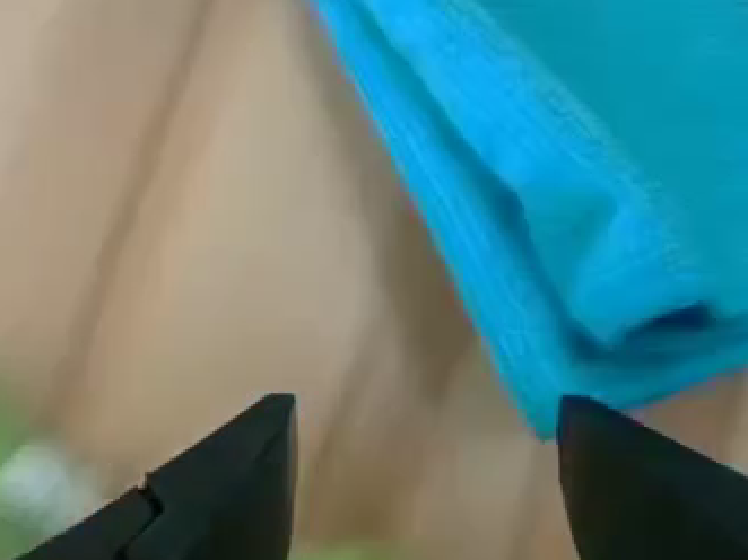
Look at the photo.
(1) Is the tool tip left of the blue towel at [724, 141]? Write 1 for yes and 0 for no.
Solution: 1
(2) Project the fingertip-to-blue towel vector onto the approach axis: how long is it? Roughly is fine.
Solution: 3 in
